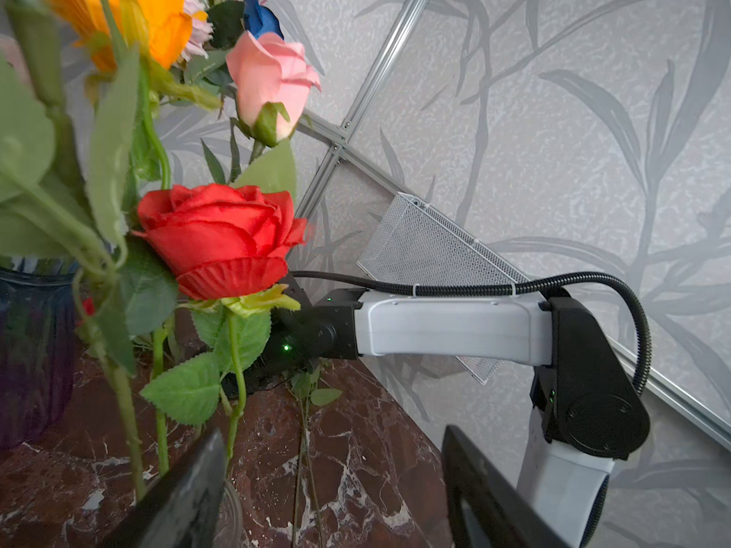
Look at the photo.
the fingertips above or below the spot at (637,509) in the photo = above
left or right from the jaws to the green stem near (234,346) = left
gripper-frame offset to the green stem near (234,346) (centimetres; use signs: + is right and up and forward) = [-5.3, -3.1, 7.8]
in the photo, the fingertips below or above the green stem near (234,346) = below
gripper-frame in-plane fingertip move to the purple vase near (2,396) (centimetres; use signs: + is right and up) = [-30.4, -15.0]
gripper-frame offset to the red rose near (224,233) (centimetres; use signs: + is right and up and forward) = [-4.6, 3.4, 7.1]
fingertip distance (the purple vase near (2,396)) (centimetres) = 37.3
